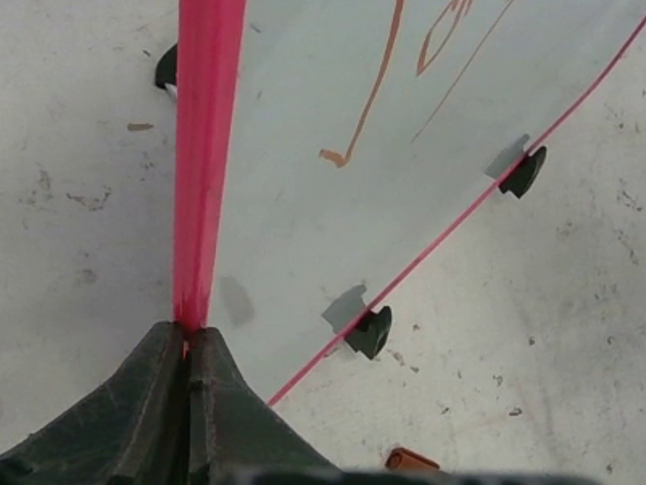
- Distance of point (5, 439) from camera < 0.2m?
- no
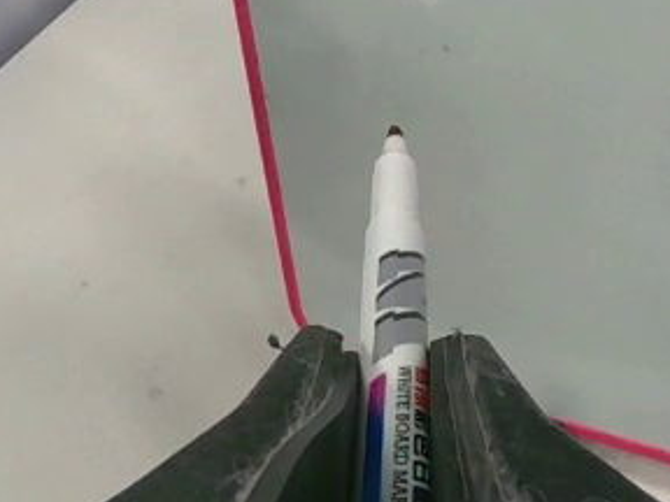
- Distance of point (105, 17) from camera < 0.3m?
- no
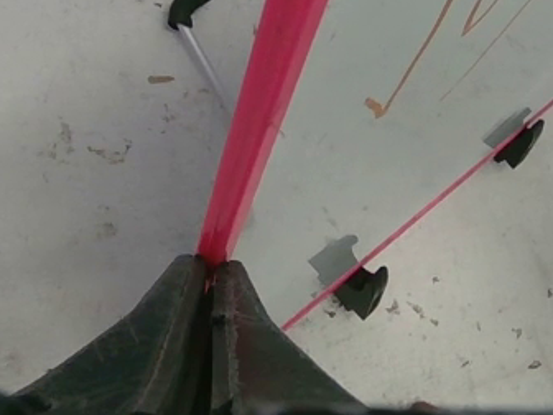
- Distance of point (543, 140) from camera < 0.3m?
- no
